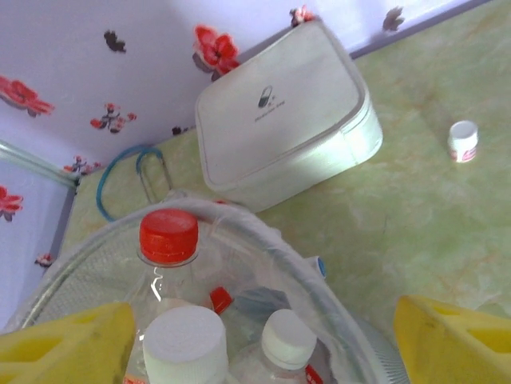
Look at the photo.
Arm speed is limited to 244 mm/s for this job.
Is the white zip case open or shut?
Shut
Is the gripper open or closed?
Open
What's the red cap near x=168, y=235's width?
29 millimeters
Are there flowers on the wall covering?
Yes
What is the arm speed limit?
244 mm/s
